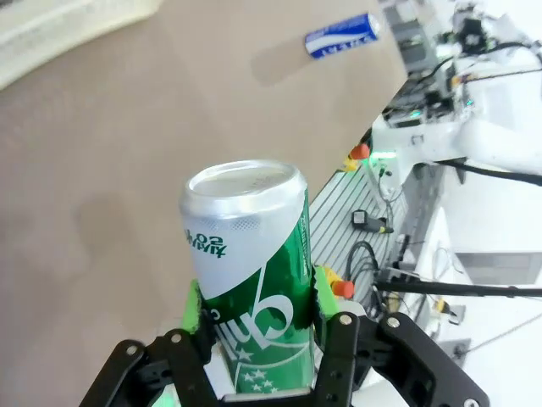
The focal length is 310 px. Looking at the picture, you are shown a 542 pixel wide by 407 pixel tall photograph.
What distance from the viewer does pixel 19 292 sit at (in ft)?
0.670

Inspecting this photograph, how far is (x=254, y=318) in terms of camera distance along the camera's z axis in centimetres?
11.6

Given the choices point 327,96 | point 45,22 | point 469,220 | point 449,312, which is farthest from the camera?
point 469,220

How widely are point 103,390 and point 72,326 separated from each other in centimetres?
21.9

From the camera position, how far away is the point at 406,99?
8.263 ft

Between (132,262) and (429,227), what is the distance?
1180mm

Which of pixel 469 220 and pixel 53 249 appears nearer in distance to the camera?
pixel 53 249

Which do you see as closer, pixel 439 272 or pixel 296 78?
pixel 296 78

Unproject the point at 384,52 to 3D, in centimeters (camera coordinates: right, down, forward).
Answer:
(31.6, -43.6, 74.0)

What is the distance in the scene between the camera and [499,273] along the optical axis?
0.863 metres

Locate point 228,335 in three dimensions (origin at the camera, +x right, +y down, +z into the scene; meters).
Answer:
(-0.018, 0.054, 0.122)

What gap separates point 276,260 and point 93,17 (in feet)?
1.016

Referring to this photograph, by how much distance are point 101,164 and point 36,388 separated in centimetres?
24.2

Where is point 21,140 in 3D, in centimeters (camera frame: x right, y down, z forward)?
(-22.4, -6.1, 20.6)

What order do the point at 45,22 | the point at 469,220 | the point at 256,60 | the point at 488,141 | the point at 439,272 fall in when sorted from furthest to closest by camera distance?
1. the point at 469,220
2. the point at 439,272
3. the point at 488,141
4. the point at 256,60
5. the point at 45,22

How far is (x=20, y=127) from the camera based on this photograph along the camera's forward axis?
0.667 ft

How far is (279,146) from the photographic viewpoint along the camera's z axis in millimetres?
440

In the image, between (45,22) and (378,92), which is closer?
(45,22)

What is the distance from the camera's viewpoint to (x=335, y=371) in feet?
0.271

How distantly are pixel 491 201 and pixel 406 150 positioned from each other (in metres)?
3.381

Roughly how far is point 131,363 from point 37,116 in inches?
9.76

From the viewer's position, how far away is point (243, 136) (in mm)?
390

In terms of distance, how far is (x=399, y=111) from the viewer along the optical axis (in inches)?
104.49
